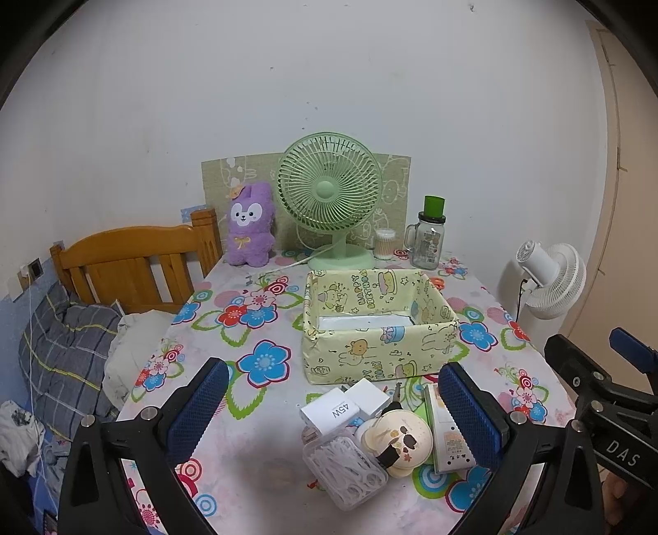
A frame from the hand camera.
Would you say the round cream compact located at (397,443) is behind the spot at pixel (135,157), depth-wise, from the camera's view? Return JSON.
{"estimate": false}
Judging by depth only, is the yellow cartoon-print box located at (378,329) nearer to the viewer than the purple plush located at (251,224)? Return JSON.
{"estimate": true}
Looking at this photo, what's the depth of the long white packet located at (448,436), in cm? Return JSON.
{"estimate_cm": 22.3}
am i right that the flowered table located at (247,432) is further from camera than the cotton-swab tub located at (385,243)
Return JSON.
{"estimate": false}
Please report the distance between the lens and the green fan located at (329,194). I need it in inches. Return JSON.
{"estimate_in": 18.0}
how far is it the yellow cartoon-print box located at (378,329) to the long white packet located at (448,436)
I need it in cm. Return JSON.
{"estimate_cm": 15.1}
